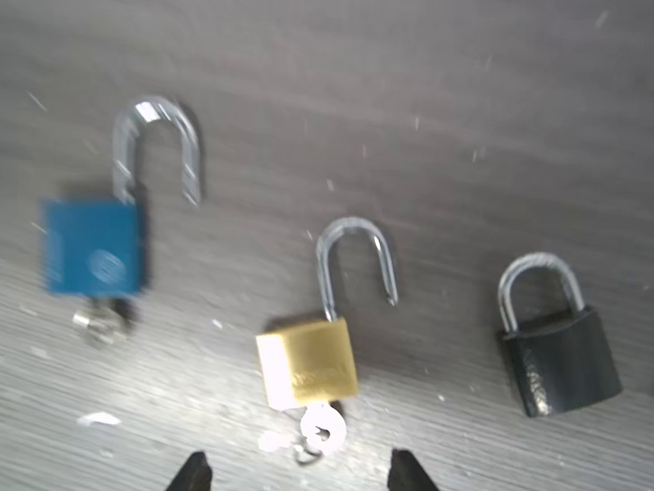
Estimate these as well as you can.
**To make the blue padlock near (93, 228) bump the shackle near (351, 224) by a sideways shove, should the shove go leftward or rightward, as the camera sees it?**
rightward

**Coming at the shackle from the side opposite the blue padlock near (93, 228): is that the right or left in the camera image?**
right

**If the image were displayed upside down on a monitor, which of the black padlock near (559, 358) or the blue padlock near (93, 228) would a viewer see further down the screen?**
the blue padlock

